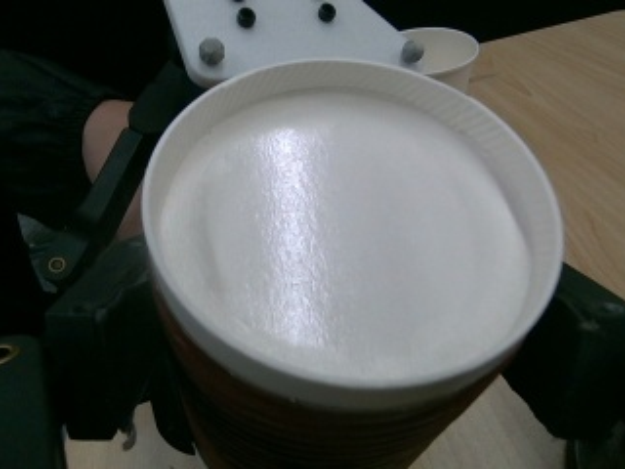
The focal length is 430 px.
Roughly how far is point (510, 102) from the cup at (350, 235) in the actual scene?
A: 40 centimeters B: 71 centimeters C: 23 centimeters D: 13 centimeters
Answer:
A
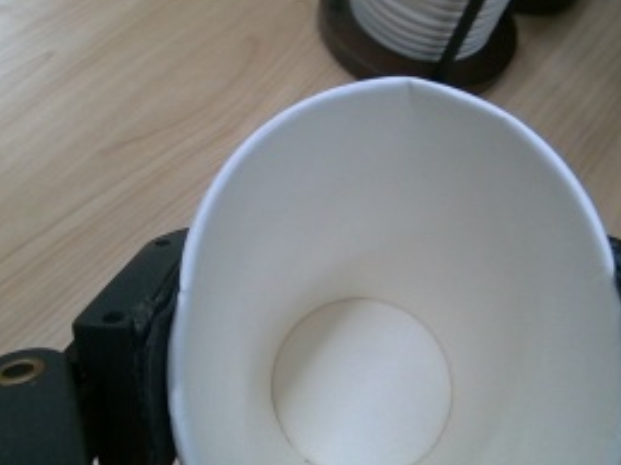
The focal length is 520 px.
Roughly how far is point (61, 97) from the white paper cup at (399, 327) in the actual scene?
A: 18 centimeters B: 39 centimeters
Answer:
A
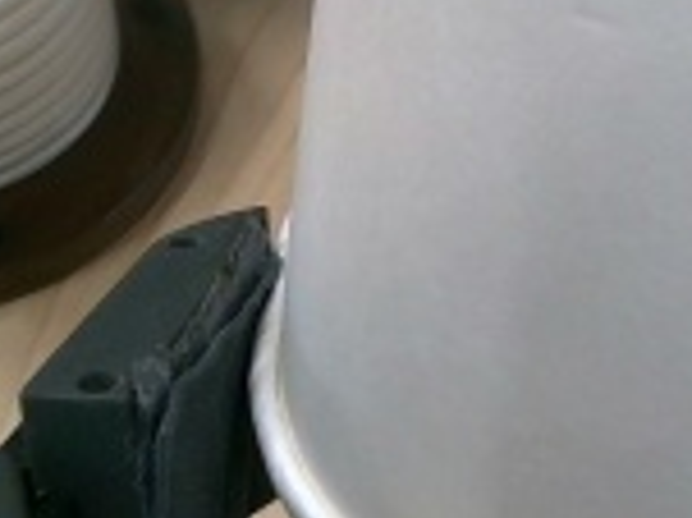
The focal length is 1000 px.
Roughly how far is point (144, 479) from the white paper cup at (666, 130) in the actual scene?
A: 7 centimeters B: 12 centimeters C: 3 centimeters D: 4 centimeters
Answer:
D
